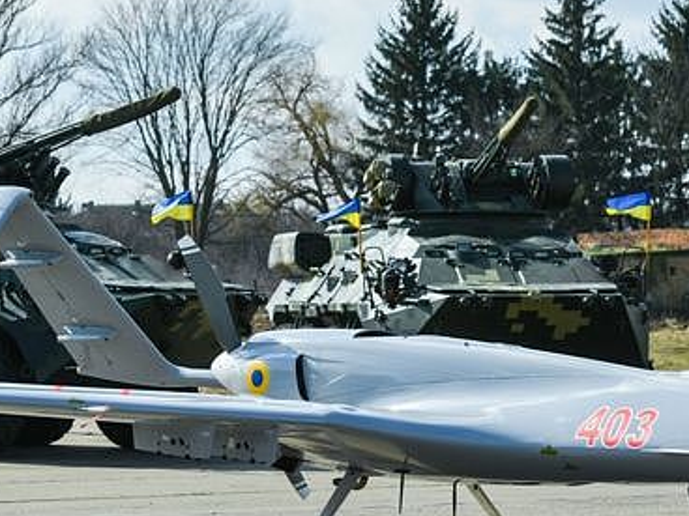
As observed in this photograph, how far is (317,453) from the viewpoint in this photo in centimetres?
1079

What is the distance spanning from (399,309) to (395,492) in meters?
5.56

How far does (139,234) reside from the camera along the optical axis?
77.6 m

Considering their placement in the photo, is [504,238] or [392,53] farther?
[392,53]

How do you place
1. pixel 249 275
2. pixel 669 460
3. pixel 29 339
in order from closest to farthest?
pixel 669 460, pixel 29 339, pixel 249 275

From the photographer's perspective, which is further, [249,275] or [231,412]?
[249,275]

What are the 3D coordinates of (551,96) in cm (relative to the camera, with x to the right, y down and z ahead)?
(759, -594, 7737)

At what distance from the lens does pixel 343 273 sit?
2383 centimetres

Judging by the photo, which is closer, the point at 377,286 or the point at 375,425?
the point at 375,425

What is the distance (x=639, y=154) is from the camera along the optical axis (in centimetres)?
7854

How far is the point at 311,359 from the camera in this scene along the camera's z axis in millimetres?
10960

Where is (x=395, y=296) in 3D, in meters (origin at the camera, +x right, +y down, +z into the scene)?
(0.53, 0.39, 21.65)

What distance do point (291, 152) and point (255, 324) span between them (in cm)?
2783

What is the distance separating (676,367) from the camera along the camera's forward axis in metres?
34.8

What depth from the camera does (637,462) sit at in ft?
31.4

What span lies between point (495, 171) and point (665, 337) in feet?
69.2

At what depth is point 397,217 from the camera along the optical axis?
24.2m

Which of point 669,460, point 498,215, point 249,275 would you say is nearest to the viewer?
point 669,460

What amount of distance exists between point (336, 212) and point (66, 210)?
3.95 meters

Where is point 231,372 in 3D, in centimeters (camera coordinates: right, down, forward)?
(-60, 61, 1126)

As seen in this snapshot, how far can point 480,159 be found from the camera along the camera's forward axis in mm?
24588

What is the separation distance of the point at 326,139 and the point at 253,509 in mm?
61765

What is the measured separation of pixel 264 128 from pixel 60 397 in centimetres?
5545
